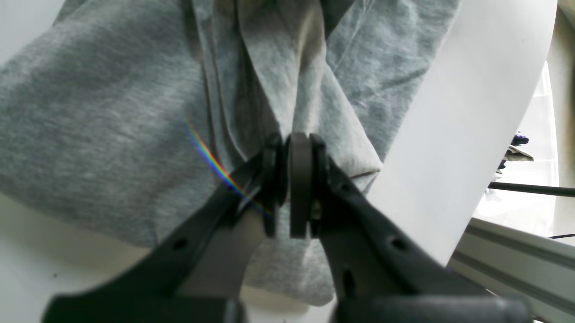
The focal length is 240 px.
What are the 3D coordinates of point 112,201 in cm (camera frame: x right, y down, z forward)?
(-8.2, 1.7, 11.0)

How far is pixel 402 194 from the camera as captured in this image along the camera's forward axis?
0.188 metres

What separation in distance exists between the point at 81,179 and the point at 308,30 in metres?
0.130

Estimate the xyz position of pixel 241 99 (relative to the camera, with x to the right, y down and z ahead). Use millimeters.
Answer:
(-25, -33, 123)

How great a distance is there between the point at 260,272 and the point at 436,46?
198 mm

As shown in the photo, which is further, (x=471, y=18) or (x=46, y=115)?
(x=471, y=18)

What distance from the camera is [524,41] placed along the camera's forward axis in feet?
0.672

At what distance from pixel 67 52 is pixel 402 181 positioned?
20.6 cm

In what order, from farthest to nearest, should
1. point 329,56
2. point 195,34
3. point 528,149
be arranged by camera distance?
point 528,149 > point 329,56 > point 195,34

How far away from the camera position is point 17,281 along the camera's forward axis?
0.435ft

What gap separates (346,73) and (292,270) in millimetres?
132

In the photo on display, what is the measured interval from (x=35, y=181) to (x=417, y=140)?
22.2 cm

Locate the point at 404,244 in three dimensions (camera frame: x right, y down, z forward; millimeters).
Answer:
(29, 21, 63)

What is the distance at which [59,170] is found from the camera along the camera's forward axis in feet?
0.334

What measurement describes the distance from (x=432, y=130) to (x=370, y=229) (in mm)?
156

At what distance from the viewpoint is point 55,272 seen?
0.445 feet

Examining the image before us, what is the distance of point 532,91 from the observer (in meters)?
0.212

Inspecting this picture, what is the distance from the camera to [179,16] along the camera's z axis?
11.6 cm

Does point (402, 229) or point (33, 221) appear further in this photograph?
point (402, 229)

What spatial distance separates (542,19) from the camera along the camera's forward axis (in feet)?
0.681

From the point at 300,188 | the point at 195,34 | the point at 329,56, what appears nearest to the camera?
the point at 300,188

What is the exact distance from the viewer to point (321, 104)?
0.136 m

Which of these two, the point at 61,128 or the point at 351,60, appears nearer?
the point at 61,128
